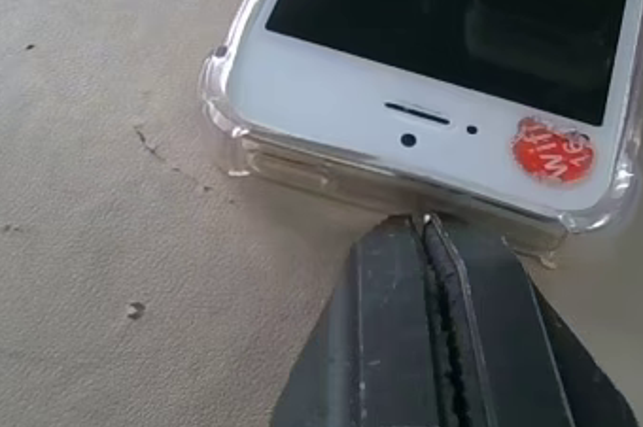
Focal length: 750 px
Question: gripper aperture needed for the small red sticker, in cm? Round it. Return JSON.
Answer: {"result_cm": 1}

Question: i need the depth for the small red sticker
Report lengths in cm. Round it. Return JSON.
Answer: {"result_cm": 10}

